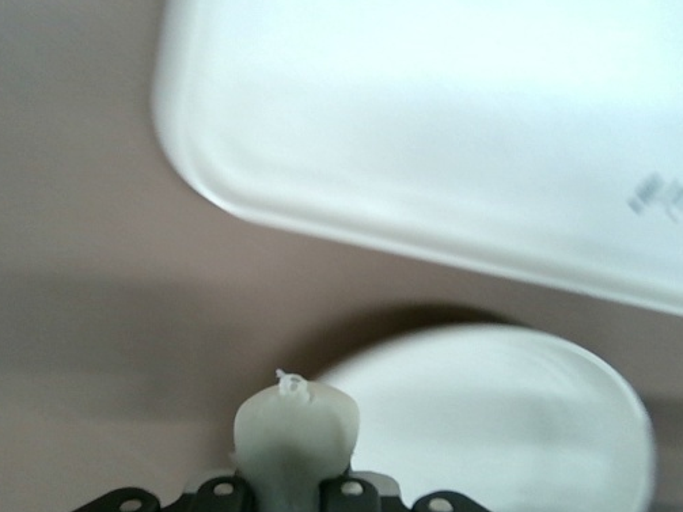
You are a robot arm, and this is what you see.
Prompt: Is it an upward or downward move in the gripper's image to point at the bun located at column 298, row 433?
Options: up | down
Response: up

